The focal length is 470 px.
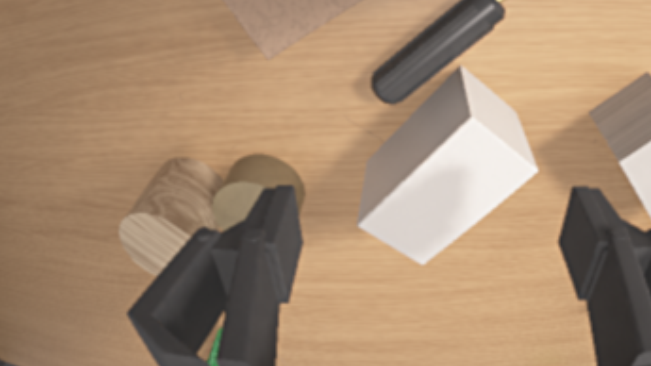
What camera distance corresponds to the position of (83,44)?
0.846 ft

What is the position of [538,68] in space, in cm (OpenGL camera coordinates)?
(11.1, 5.9, -22.0)

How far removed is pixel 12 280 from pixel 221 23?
42.8 cm

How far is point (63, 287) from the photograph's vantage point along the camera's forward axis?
1.414 feet

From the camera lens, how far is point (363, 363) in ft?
1.342

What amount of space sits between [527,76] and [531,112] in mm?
22

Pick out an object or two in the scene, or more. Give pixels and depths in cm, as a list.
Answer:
- cylinder (250, 183): 26.1 cm
- screwdriver (446, 38): 20.1 cm
- block (444, 168): 19.9 cm

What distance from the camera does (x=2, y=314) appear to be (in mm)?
522

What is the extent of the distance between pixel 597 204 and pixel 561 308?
24.9cm

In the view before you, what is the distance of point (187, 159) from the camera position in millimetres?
293

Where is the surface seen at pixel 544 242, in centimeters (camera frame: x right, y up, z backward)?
(14.7, -4.3, -29.0)

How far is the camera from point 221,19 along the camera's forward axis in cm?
23.5

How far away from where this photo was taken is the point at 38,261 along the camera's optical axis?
16.26 inches

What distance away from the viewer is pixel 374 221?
0.224 m
